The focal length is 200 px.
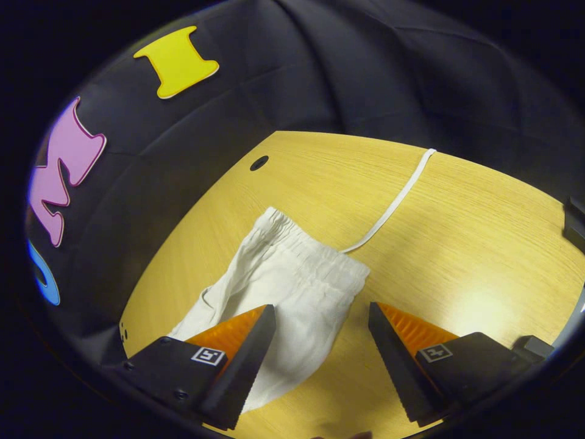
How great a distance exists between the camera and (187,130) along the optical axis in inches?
14.64

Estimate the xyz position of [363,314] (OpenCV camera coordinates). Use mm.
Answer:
(53, 84, 128)

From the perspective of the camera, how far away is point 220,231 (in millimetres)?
318

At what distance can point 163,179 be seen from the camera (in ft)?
1.293

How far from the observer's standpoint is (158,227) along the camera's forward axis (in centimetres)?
43.2

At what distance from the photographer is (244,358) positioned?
6.8 cm

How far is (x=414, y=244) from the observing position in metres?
0.138

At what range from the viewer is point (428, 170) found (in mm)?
172

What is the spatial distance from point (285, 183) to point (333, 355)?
268 millimetres

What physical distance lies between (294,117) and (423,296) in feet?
1.978

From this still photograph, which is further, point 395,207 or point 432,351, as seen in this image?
point 395,207

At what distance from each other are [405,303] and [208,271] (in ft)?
0.858

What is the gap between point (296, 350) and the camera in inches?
4.98

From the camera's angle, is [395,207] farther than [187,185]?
No

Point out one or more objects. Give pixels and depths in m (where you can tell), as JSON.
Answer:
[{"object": "white drawstring", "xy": [395, 201], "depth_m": 0.174}, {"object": "table", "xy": [475, 244], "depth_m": 0.105}, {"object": "elastic waist", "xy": [292, 250]}, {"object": "dark block", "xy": [579, 222]}]

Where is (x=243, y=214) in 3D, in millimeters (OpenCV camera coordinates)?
(-80, -9, 311)

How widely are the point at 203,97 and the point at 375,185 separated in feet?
1.476

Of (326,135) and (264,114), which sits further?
(264,114)
